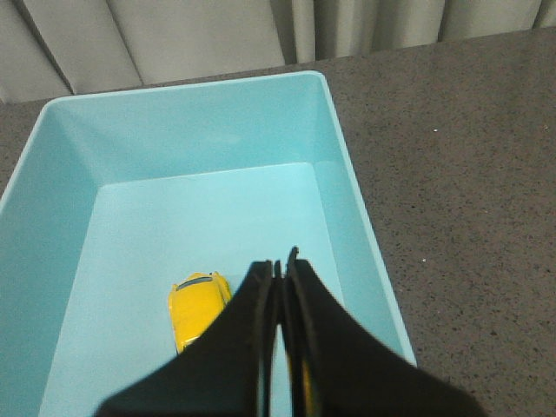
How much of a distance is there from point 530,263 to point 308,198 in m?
0.191

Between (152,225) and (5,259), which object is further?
(152,225)

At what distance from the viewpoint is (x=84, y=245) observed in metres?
0.384

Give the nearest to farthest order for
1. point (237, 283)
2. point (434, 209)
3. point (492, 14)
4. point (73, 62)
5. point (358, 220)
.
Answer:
point (358, 220) < point (237, 283) < point (434, 209) < point (73, 62) < point (492, 14)

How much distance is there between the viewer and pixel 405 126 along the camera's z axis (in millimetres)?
473

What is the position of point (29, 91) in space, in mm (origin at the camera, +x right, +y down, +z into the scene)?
(-311, -122, 537)

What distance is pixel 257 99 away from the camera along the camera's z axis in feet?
1.240

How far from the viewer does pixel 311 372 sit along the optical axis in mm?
70

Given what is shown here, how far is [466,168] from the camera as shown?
42.4 cm

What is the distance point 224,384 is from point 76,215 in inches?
14.13

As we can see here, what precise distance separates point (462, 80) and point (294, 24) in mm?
220

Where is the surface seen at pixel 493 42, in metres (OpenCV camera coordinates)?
(0.290, -0.198, 0.578)

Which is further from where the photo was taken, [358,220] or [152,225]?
[152,225]

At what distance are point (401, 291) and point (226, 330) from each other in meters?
0.282

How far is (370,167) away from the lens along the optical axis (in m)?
0.432

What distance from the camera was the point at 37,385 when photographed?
0.291 meters

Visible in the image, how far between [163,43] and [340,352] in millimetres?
524

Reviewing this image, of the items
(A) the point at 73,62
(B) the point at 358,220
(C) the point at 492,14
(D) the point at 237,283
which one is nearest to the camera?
(B) the point at 358,220

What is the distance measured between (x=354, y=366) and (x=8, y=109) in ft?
1.962

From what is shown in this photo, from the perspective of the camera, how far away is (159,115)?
0.380m

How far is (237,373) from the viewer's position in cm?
6.5

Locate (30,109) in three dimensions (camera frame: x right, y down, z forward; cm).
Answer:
(-30.8, -10.0, 53.4)

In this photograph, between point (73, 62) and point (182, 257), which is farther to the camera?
point (73, 62)
